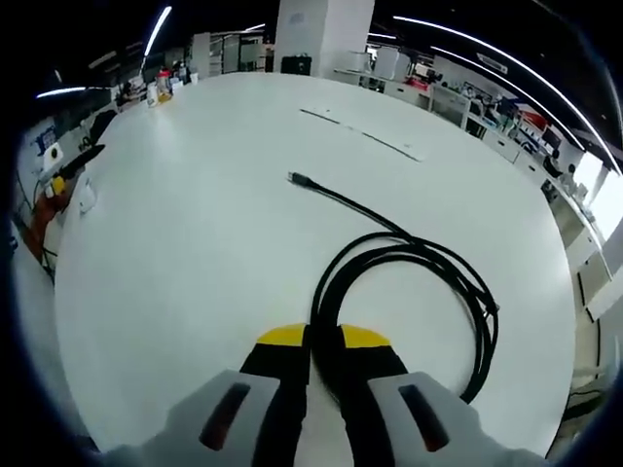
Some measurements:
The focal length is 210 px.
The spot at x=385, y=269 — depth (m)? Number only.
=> 0.161
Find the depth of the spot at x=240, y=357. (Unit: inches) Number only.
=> 4.2
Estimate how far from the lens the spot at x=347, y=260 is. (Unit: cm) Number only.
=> 16.3
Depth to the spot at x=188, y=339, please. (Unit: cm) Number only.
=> 10.5
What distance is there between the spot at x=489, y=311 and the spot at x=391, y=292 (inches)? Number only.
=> 4.1
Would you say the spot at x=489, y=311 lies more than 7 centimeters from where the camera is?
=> yes
